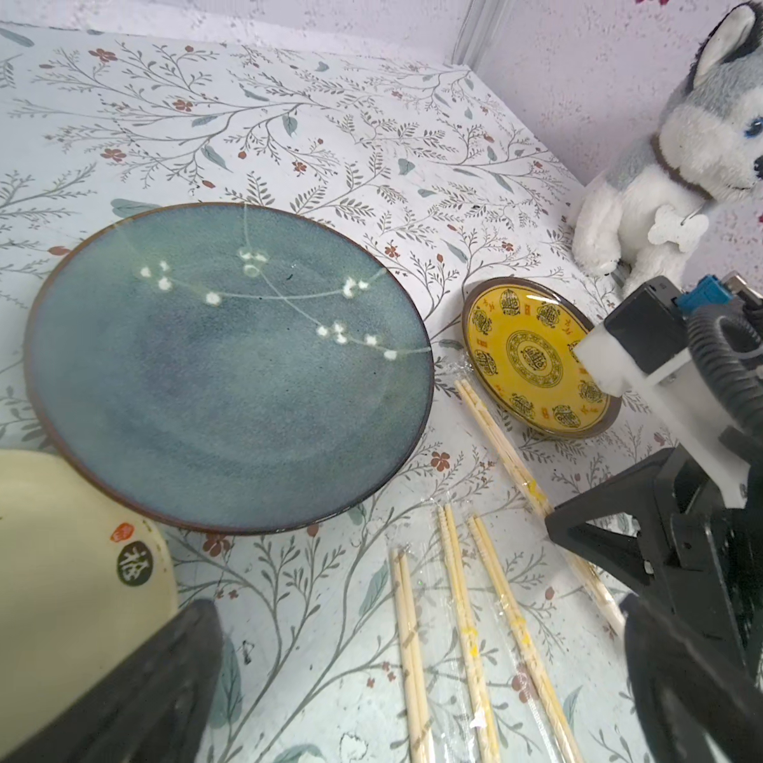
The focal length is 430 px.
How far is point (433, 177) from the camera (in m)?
0.458
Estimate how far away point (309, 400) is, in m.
0.249
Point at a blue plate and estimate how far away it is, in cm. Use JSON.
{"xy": [228, 364], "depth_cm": 24.1}
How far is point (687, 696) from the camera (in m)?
0.074
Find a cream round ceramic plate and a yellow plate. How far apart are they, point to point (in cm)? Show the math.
Cream round ceramic plate: at (16, 581), depth ~ 16.7 cm
Yellow plate: at (524, 329), depth ~ 37.9 cm
Difference across the image ~ 26.9 cm
Depth difference = 37.9 - 16.7 = 21.2 cm
Distance = sqrt(difference across the image**2 + depth difference**2) = sqrt(26.9**2 + 21.2**2) = 34.2 cm
